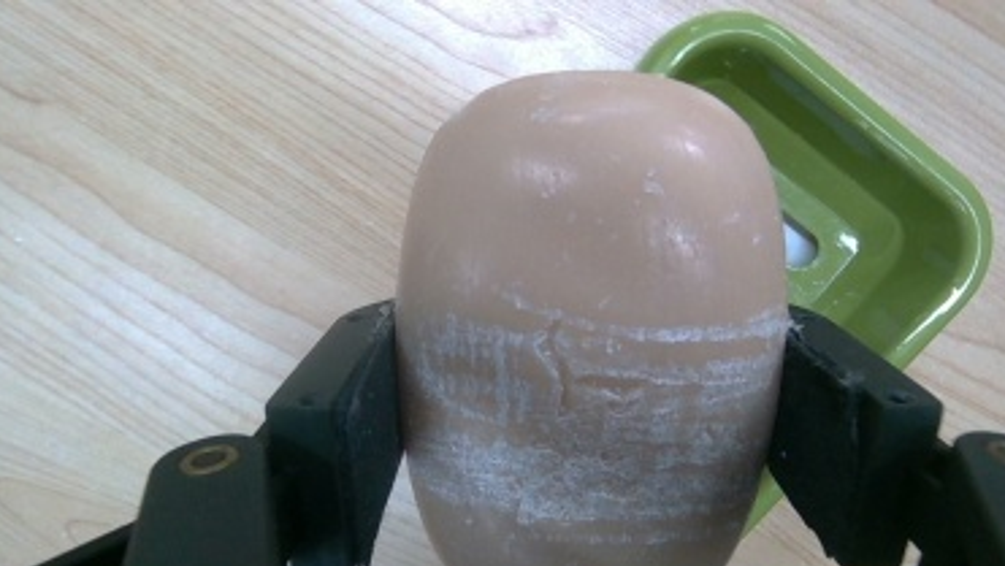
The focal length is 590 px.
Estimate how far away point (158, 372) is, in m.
0.188
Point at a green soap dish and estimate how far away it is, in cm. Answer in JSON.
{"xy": [889, 209], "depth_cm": 14.6}
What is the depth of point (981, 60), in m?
0.153
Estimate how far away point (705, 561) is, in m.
0.088
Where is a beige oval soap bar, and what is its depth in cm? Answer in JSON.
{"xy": [594, 312], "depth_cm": 7.5}
